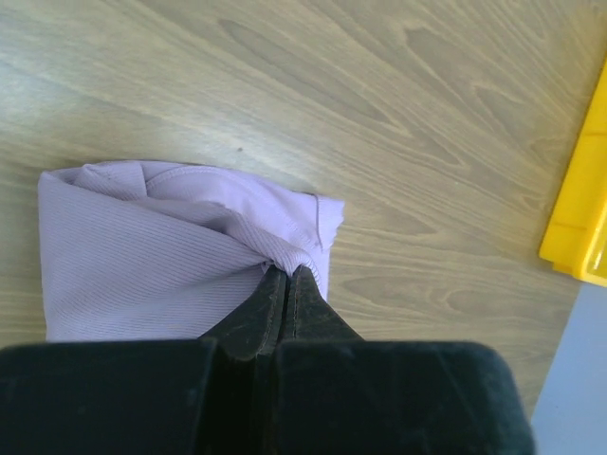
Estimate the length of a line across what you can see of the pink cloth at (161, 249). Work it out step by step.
Actual span ≈ 18.6 cm
Edge pixels: (41, 252), (330, 245)
Apparent span = √((330 - 41)² + (252 - 245)²) = 289 px
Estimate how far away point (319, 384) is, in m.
0.03
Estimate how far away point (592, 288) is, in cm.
64.2
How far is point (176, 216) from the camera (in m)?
0.21
